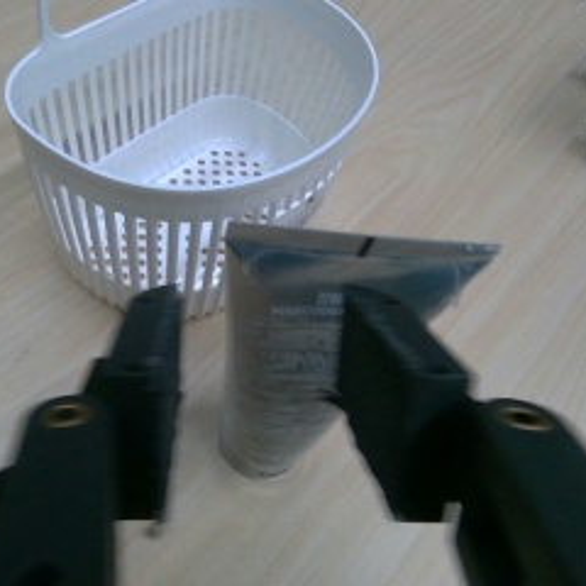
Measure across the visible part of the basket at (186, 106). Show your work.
Real size ≈ 12.1 cm
Opposite edges: (25, 158), (343, 158)
Size in pixels = 343 - 25 = 318 px
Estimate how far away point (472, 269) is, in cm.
12.0
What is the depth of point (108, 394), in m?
0.074
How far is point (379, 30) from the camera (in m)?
0.427
